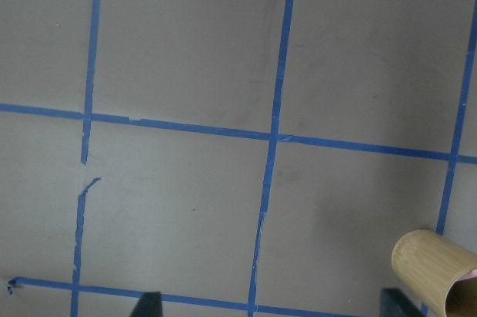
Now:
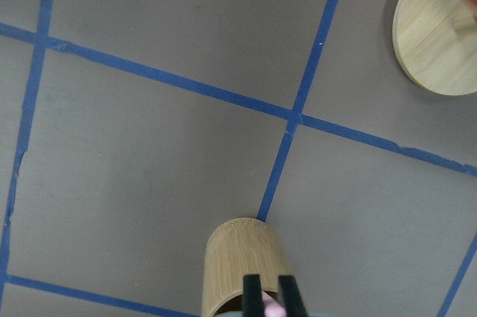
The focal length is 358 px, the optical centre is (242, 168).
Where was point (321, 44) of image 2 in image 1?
[464, 105]
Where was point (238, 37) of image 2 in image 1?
[405, 111]
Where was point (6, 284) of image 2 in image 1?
[254, 312]
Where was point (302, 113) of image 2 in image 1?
[458, 154]
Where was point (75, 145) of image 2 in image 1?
[298, 203]
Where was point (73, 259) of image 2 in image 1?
[302, 287]
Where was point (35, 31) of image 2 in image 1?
[269, 132]
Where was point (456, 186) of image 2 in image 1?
out of view
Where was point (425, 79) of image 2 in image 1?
out of view
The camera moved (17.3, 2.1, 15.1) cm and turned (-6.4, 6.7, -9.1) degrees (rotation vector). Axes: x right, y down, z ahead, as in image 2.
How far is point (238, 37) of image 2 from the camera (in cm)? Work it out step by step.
Same point in image 1: (405, 111)
Lens distortion: small
Without the rotation = (405, 111) rotated by (6.4, -6.7, 9.1) degrees = (369, 96)
Parallax in x = 369 - 238 = 131 px
Pixels from centre = 369 - 242 = 127 px
Depth = (focal length * move right - pixels from centre * move ahead) / parallax = (358 * 17.3 - 127 * 15.1) / 131 = (6193.4 - 1917.7) / 131 = 4275.7 / 131 = 32.6 cm
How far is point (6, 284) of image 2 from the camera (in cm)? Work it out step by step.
Same point in image 1: (254, 312)
Lens distortion: small
Without the rotation = (254, 312) rotated by (6.4, -6.7, 9.1) degrees = (193, 265)
Parallax in x = 193 - 6 = 187 px
Pixels from centre = 193 - 242 = -49 px
Depth = (focal length * move right - pixels from centre * move ahead) / parallax = (358 * 17.3 - (-49) * 15.1) / 187 = (6193.4 - (-739.9)) / 187 = 6933.3 / 187 = 37.1 cm
